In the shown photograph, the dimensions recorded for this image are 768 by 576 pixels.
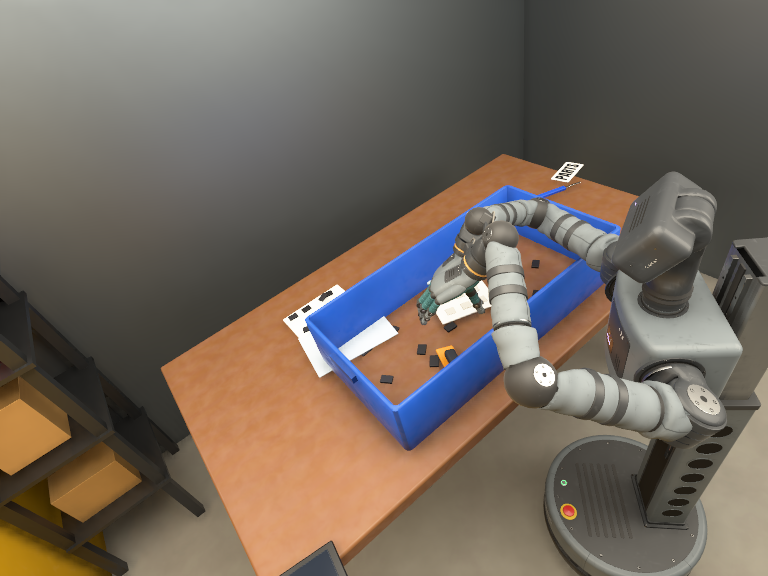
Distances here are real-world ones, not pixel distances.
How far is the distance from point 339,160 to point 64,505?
5.392 feet

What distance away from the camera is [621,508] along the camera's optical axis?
1357 millimetres

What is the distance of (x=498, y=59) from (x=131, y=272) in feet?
6.51

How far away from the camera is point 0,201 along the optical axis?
4.363 ft

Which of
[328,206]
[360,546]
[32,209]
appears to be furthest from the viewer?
[328,206]

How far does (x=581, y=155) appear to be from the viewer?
242.3 cm

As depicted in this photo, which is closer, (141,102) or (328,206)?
(141,102)

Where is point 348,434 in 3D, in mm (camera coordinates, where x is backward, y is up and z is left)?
(-1105, -364, 88)

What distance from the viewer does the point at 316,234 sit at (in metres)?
2.08

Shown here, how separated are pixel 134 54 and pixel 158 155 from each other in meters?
0.31

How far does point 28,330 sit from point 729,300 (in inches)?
67.80

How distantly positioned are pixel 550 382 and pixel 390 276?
714 millimetres

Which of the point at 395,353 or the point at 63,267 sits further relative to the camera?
the point at 63,267

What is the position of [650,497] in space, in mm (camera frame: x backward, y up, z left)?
(-1268, -597, -759)

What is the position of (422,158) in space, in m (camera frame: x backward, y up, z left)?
(-2.264, 0.659, -0.196)

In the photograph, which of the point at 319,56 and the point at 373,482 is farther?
the point at 319,56

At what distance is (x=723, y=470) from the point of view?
157.4cm

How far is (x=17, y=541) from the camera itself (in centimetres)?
138.2

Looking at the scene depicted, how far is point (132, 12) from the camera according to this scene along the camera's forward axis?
1318mm

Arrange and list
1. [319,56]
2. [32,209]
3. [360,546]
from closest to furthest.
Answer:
[360,546] < [32,209] < [319,56]

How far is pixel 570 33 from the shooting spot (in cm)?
210.7

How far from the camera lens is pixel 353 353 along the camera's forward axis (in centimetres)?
128.4

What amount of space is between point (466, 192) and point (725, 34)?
1.09 m
